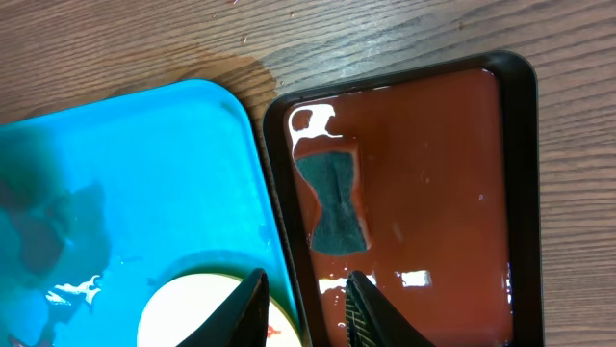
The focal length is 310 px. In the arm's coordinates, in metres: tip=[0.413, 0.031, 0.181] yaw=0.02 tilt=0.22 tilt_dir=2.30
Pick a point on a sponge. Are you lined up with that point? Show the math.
Sponge: at (328, 168)
Where the gripper would land: (335, 166)
Error right in the picture ≈ -0.006 m
Error up in the picture ≈ -0.002 m
Picture right, in the arm's axes = (cos(yaw), sin(yaw)) = (cos(0.02), sin(0.02)) = (1.000, 0.020)
Picture up, in the arm's axes = (-sin(yaw), cos(yaw)) = (-0.020, 1.000)
Move = error right * picture right + error up * picture up = -0.006 * (1.000, 0.020) + (-0.002) * (-0.020, 1.000) = (-0.006, -0.002) m
New position = tip + move = (0.413, 0.031) + (-0.006, -0.002) = (0.407, 0.029) m
Length of the move = sqrt((-0.006)^2 + (-0.002)^2) = 0.006 m
Lined up (within 0.02 m)? 0.006 < 0.02, so yes
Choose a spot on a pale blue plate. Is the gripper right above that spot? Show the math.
Pale blue plate: at (136, 207)
Where the gripper would land: (335, 166)
Error right in the picture ≈ -0.204 m
Error up in the picture ≈ -0.060 m
Picture right, in the arm's axes = (cos(yaw), sin(yaw)) = (cos(0.02), sin(0.02)) = (1.000, 0.020)
Picture up, in the arm's axes = (-sin(yaw), cos(yaw)) = (-0.020, 1.000)
Move = error right * picture right + error up * picture up = -0.204 * (1.000, 0.020) + (-0.060) * (-0.020, 1.000) = (-0.203, -0.064) m
New position = tip + move = (0.413, 0.031) + (-0.203, -0.064) = (0.210, -0.033) m
Length of the move = sqrt((-0.203)^2 + (-0.064)^2) = 0.213 m
Lined up (within 0.02 m)? 0.213 >= 0.02, so no
